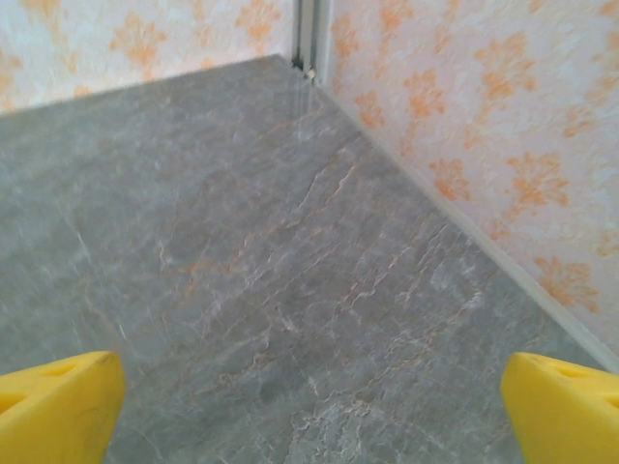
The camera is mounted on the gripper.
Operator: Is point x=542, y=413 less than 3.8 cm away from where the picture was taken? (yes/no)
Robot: no
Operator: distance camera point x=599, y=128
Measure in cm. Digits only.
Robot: 26.0
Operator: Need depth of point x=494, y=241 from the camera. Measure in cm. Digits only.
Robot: 37.2
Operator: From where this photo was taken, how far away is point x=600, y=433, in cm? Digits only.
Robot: 6.5
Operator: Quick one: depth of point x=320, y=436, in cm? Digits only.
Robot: 21.1
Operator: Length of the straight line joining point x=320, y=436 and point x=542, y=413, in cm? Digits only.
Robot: 15.9
